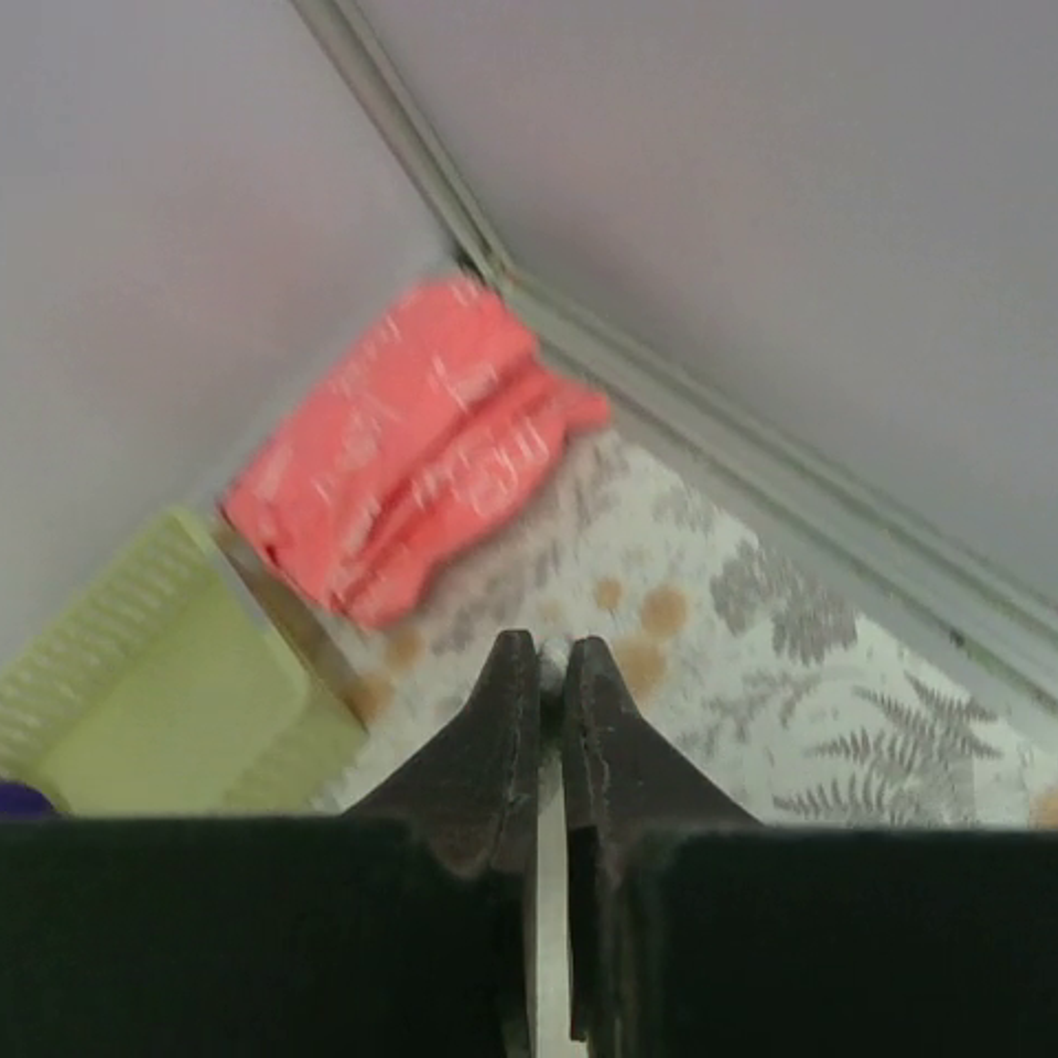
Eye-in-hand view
estimated width of the towel	22 centimetres.
depth of the green basket	67 centimetres.
range the towel at 413,452 to the green basket at 159,715	27 centimetres.
